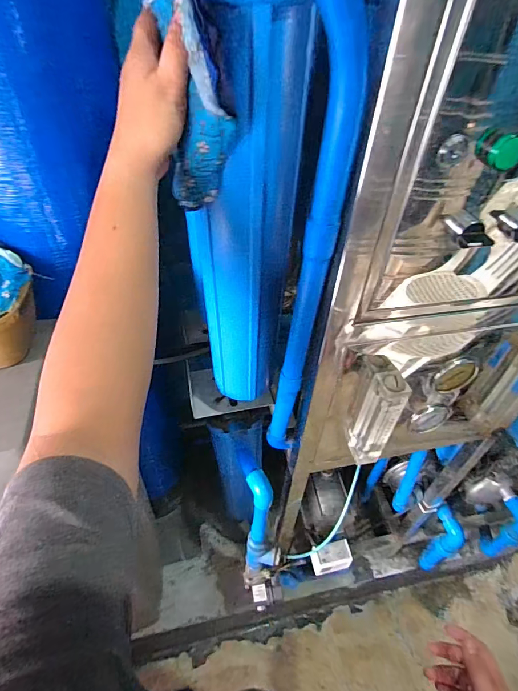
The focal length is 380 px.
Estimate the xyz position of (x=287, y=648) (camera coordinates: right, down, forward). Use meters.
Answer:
(0.086, 0.927, 1.150)

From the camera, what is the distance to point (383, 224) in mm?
323

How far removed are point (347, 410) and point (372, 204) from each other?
33.8 centimetres

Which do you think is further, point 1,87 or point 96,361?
point 1,87

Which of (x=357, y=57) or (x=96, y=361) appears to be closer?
(x=357, y=57)

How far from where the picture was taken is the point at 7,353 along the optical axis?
0.479 m

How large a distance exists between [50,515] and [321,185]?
0.300 metres

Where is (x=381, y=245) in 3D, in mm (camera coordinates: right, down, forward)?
(111, -90, 338)

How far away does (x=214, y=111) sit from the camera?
0.280 m

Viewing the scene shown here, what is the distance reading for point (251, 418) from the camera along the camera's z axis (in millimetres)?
695

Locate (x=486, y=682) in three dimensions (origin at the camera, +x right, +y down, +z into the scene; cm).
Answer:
(24.0, 35.5, 39.6)

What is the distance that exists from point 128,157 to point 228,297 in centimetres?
20.1

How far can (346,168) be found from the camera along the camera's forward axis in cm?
29.4

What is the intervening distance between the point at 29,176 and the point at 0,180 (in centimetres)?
3.4

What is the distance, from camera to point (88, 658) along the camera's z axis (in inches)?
7.41

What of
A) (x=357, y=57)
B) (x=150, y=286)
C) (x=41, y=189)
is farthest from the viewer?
(x=41, y=189)

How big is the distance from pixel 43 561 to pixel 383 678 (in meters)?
1.358

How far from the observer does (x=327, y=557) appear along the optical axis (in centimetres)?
84.0

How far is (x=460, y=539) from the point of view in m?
0.947

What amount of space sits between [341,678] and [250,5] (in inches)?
59.67

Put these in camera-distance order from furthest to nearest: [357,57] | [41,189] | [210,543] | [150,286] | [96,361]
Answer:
[210,543] > [41,189] > [150,286] > [96,361] > [357,57]

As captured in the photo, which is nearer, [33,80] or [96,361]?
[96,361]

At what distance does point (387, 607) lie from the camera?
1.238 m
